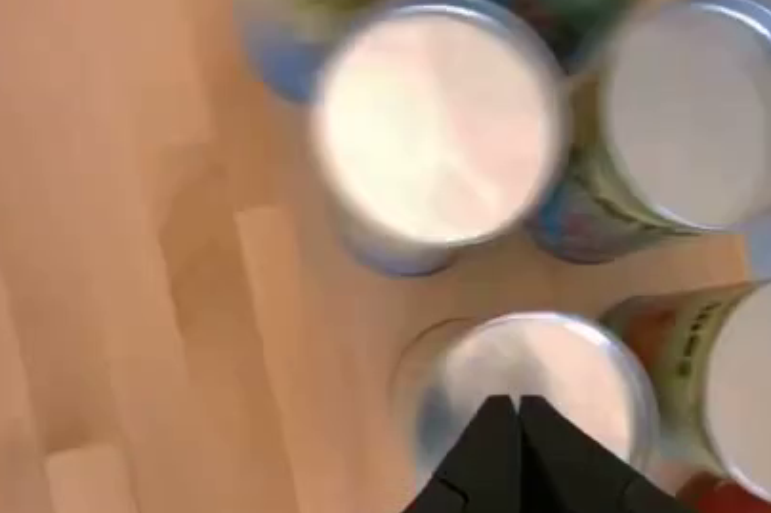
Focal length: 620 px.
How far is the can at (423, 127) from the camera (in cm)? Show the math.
Real size ≈ 6.9 cm
Opposite edges: (327, 180), (551, 59)
Size in the image = √((551 − 327)² + (180 − 59)²) = 255 px
Distance from the camera = focal length × real size ÷ size in the image = 620 × 6.9 ÷ 255 = 16.8 cm
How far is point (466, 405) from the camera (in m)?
0.167
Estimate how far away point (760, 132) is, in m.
0.179
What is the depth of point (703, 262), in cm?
27.7
